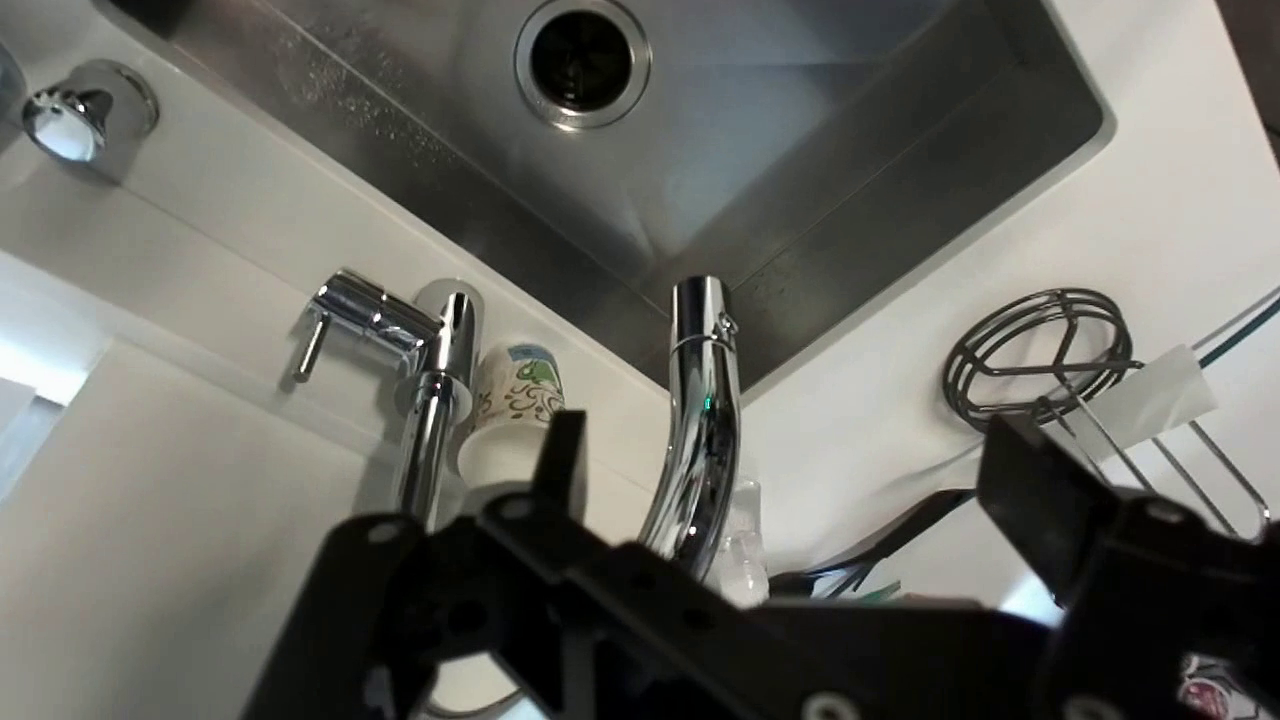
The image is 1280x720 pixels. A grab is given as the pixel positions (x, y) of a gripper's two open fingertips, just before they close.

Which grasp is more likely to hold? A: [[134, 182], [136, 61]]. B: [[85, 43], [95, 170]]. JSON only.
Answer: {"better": "B", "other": "slips"}

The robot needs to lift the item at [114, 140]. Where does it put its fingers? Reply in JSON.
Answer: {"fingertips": [[10, 82], [160, 135]]}

